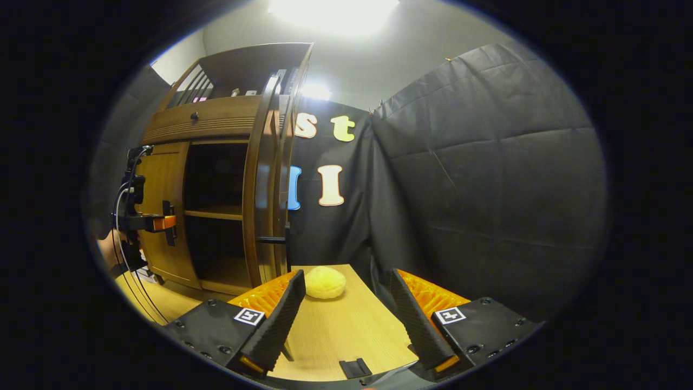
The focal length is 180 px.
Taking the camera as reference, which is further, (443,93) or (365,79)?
(365,79)

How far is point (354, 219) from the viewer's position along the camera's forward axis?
1283mm

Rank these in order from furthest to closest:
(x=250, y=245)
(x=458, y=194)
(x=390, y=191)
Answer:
(x=390, y=191) > (x=458, y=194) > (x=250, y=245)

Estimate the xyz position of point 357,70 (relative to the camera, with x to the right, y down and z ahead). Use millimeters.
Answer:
(121, -1716, 1502)

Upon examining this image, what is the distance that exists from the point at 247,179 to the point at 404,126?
1008mm

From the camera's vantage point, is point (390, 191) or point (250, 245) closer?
point (250, 245)

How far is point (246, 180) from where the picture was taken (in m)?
0.14

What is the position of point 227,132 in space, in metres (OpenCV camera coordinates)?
(-0.308, -0.193, 0.339)

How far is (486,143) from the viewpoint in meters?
0.45

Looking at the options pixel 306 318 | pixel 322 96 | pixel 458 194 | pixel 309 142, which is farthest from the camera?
pixel 322 96

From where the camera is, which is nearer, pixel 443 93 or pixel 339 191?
pixel 443 93

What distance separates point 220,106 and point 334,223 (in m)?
1.07

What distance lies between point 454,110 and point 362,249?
1.14 meters

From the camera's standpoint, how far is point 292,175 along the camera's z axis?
109.9cm

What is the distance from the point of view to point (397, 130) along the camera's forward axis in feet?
3.24

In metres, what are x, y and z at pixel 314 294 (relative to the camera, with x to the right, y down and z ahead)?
(-0.126, 0.416, 0.565)

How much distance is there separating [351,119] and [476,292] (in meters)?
1.55

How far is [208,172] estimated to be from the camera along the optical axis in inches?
23.08

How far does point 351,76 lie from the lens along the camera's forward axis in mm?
1530

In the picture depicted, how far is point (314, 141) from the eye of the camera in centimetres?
121.2

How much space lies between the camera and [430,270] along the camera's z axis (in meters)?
0.70

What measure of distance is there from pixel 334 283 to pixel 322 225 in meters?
0.66

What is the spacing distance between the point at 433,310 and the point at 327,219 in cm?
116.9
